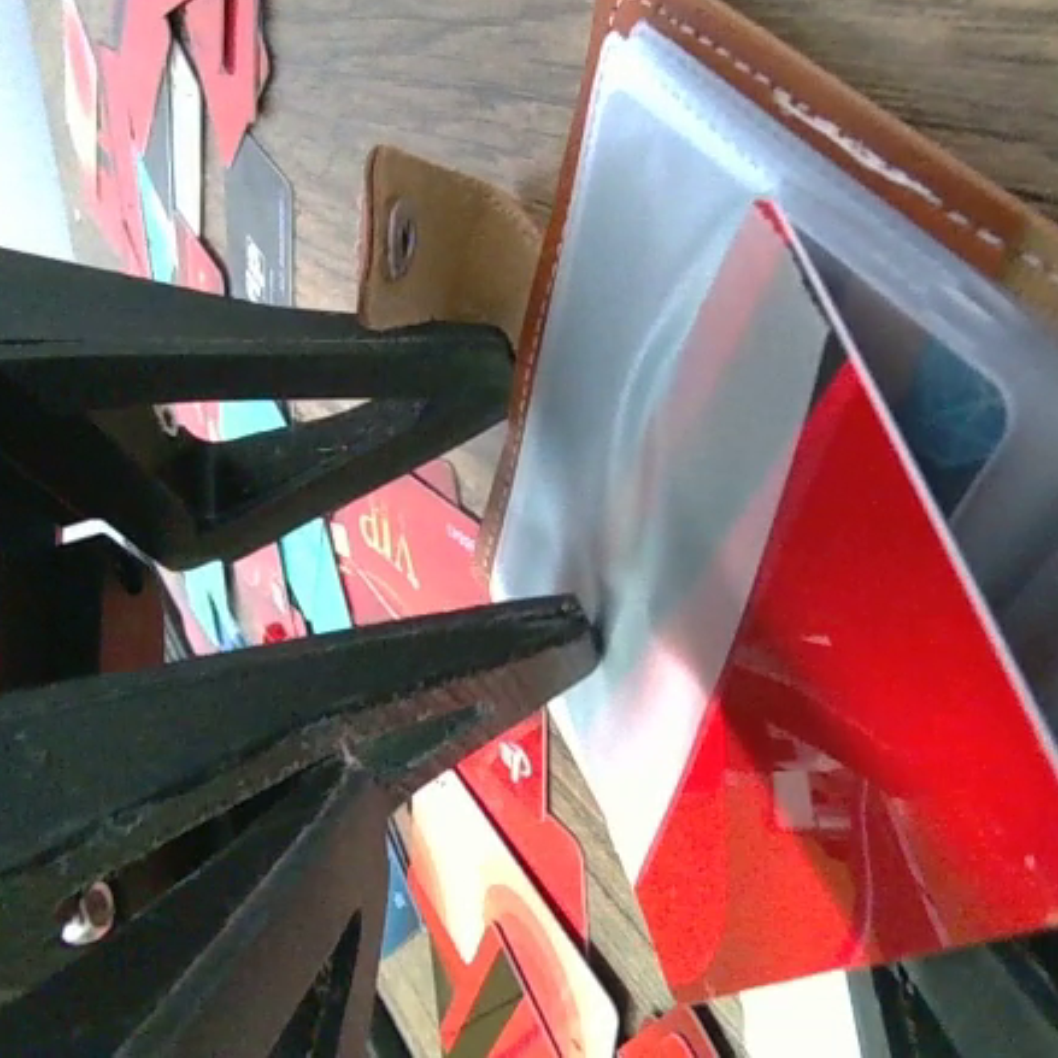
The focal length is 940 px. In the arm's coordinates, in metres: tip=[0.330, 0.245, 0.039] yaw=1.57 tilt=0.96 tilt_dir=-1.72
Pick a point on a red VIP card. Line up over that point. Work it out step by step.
Red VIP card: pixel (876, 806)
Where the gripper would land: (696, 779)
Offset right in the image ≈ 0.026 m
Offset up in the image ≈ 0.014 m (as if seen from straight overhead; perspective puts the point's pixel below the landing spot)
Image right, in the arm's axes = (cos(yaw), sin(yaw)) = (cos(1.57), sin(1.57)) = (0.001, 1.000)
Image up, in the arm's axes = (-sin(yaw), cos(yaw)) = (-1.000, 0.001)
Move = offset right × image right + offset up × image up = 0.026 × (0.001, 1.000) + 0.014 × (-1.000, 0.001) = (-0.014, 0.026) m
Target = tip + move = (0.330, 0.245) + (-0.014, 0.026) = (0.316, 0.271) m
Distance to move = √((-0.014)² + 0.026²) = 0.030 m
Lined up before moving (within 0.02 m)? 0.030 ≥ 0.02, so no
